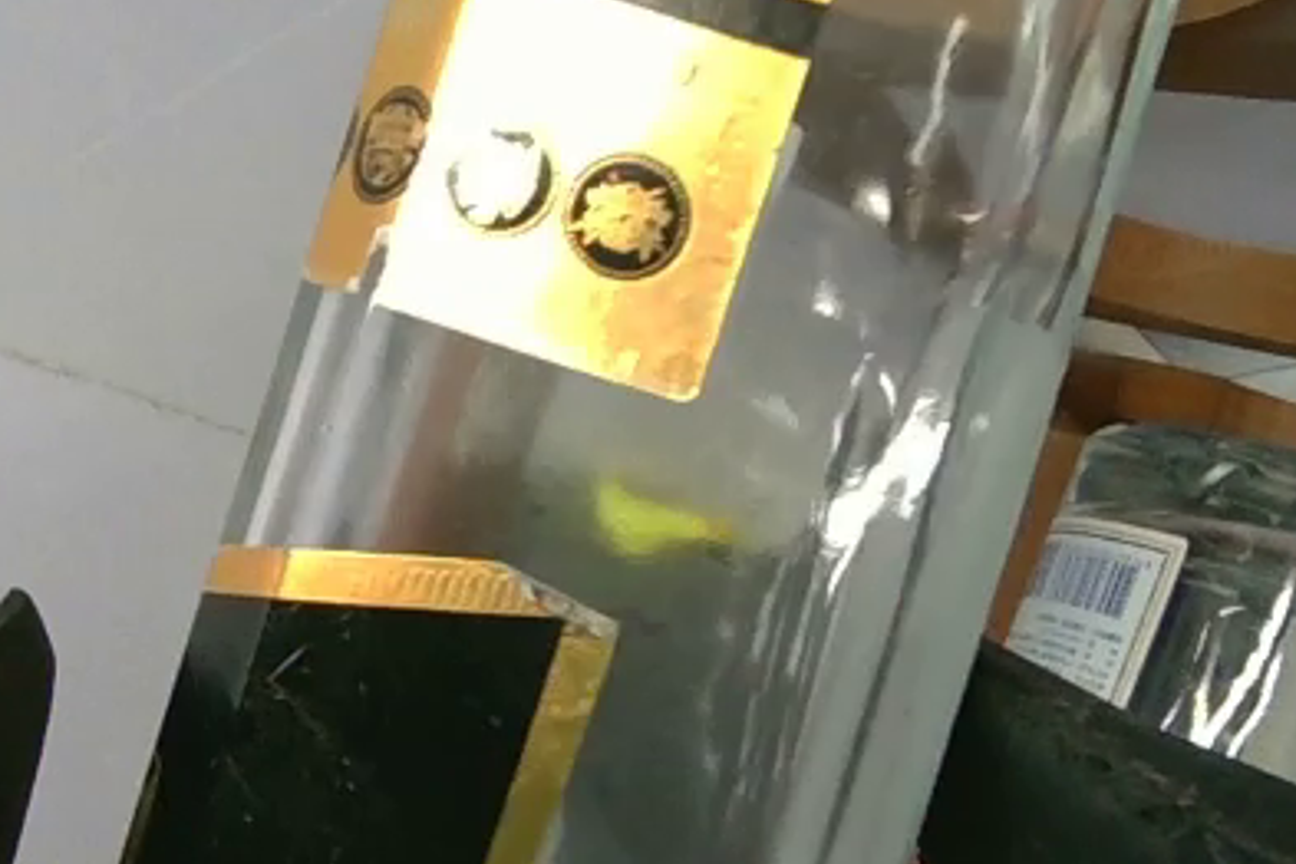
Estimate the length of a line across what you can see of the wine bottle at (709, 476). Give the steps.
Physical size ≈ 5.7 cm
Opposite edges: (284, 347), (1000, 565)
Apparent size = sqrt((1000 - 284)^2 + (565 - 347)^2) = 748 px
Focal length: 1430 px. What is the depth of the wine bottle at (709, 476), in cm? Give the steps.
Depth = focal length * physical size / apparent size = 1430 * 5.7 / 748 = 10.9 cm
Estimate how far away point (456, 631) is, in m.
0.108
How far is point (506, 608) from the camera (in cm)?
10.8
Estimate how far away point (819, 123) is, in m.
0.108
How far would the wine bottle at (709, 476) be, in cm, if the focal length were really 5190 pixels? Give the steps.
Depth = focal length * physical size / apparent size = 5190 * 5.7 / 748 = 39.5 cm
